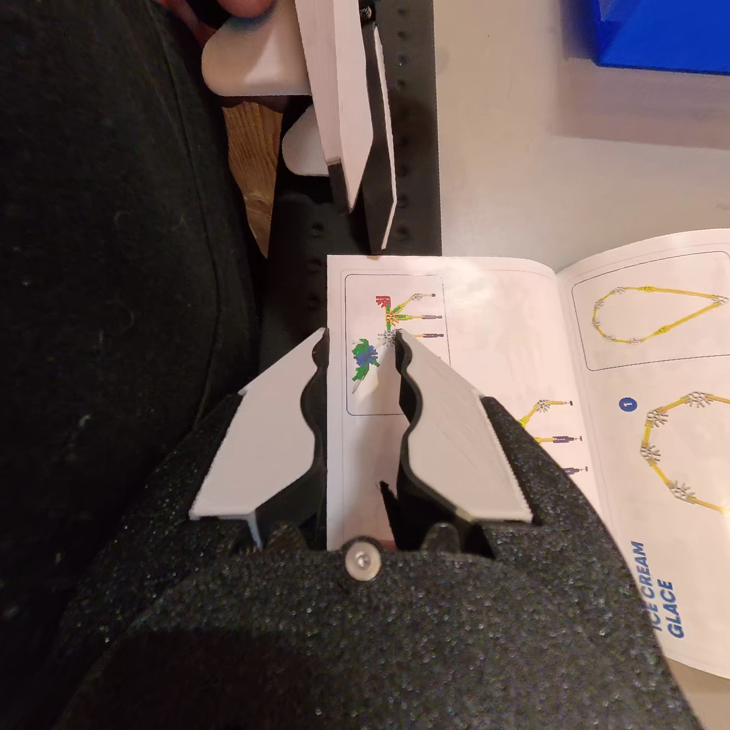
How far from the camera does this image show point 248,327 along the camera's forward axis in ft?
0.461

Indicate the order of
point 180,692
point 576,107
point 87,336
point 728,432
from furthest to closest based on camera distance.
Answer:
point 576,107
point 728,432
point 87,336
point 180,692

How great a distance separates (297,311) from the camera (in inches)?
6.34

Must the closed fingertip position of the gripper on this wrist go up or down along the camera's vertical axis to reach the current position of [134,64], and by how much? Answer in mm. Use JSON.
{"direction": "up", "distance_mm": 64}

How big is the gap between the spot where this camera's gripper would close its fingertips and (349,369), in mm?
19

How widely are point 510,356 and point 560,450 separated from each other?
5.3 centimetres

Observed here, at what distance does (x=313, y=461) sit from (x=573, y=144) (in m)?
0.273

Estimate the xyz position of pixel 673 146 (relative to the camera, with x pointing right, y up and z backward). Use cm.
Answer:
(21.3, 15.1, -21.2)

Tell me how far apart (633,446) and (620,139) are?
0.211 m

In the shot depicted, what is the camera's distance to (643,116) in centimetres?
21.8

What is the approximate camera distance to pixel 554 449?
0.498 feet

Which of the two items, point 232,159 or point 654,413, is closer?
point 654,413

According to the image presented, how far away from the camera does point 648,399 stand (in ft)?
0.484

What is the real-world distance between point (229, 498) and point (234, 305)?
8.2 cm

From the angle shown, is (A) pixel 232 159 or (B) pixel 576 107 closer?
(A) pixel 232 159

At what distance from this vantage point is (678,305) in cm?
14.8

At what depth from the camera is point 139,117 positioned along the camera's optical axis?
80 mm

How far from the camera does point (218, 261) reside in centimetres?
11.2

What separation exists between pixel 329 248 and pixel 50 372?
136mm

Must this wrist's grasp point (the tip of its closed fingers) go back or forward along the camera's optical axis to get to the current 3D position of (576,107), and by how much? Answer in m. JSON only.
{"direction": "forward", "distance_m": 0.067}

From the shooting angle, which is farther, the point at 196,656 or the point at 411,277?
the point at 411,277

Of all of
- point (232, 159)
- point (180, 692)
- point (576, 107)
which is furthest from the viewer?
point (576, 107)

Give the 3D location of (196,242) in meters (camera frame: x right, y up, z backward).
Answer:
(-0.054, 0.039, -0.098)

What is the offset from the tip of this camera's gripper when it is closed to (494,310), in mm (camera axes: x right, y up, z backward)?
(71, 15, -16)

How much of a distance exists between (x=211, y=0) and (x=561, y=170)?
0.693 feet

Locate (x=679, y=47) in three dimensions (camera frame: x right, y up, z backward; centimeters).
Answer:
(21.7, 21.9, -21.1)

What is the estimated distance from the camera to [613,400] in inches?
6.19
